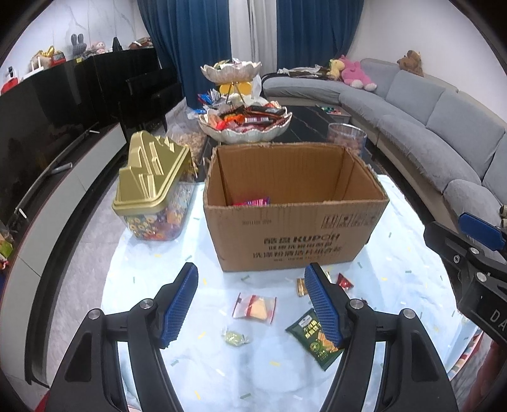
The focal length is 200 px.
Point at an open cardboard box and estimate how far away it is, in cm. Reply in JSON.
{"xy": [295, 219], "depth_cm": 21.8}
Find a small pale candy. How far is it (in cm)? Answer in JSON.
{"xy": [234, 337], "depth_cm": 23.8}
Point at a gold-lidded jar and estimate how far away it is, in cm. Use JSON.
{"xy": [152, 196], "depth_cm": 30.1}
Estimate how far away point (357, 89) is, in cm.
160.1
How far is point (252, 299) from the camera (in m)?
0.277
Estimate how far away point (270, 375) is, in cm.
20.0
